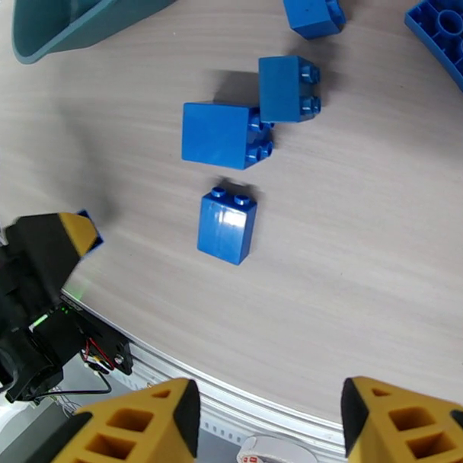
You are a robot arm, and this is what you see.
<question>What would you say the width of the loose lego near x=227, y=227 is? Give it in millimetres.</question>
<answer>About 34 mm.</answer>
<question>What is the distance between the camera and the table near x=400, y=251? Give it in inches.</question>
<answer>Roughly 6.9 in from the viewpoint.</answer>
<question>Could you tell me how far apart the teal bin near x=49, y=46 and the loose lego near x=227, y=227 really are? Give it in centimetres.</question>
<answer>Approximately 16.5 cm.</answer>
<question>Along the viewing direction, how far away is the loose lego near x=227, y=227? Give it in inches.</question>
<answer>Looks like 7.5 in.</answer>
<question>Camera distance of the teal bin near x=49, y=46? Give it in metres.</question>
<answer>Looks like 0.125 m.</answer>
